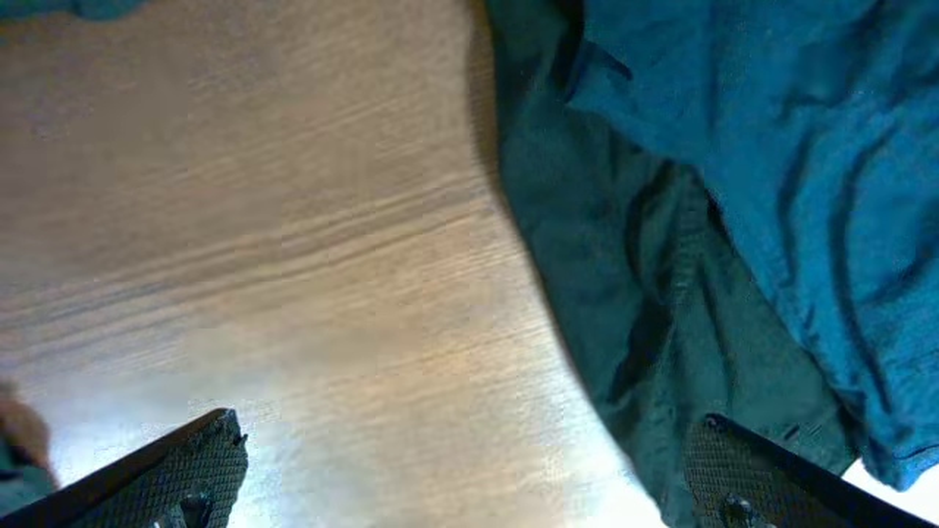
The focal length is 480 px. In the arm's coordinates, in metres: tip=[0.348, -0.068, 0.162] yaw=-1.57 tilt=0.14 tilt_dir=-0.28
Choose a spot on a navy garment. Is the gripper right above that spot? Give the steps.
Navy garment: at (778, 93)
Spot straight below the gripper: (454, 236)
Offset right in the image ~ 0.135 m
Offset up in the image ~ 0.073 m
Image right, in the arm's axes = (cos(yaw), sin(yaw)) = (cos(-1.57), sin(-1.57)) = (0.001, -1.000)
Image up, in the arm's axes = (-sin(yaw), cos(yaw)) = (1.000, 0.001)
Move = offset right * image right + offset up * image up = 0.135 * (0.001, -1.000) + 0.073 * (1.000, 0.001) = (0.073, -0.135) m
New position = tip + move = (0.348, -0.068) + (0.073, -0.135) = (0.421, -0.203) m
Distance to move = sqrt(0.073**2 + (-0.135)**2) = 0.153 m
Lined up (within 0.02 m)? 0.153 >= 0.02, so no
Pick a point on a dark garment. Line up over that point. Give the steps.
Dark garment: at (682, 349)
Spot straight below the gripper: (454, 236)
Offset right in the image ~ 0.128 m
Offset up in the image ~ -0.062 m
Image right, in the arm's axes = (cos(yaw), sin(yaw)) = (cos(-1.57), sin(-1.57)) = (0.001, -1.000)
Image up, in the arm's axes = (-sin(yaw), cos(yaw)) = (1.000, 0.001)
Move = offset right * image right + offset up * image up = 0.128 * (0.001, -1.000) + (-0.062) * (1.000, 0.001) = (-0.062, -0.128) m
New position = tip + move = (0.348, -0.068) + (-0.062, -0.128) = (0.286, -0.196) m
Distance to move = sqrt((-0.062)**2 + (-0.128)**2) = 0.142 m
Already lined up (within 0.02 m)? 0.142 >= 0.02, so no
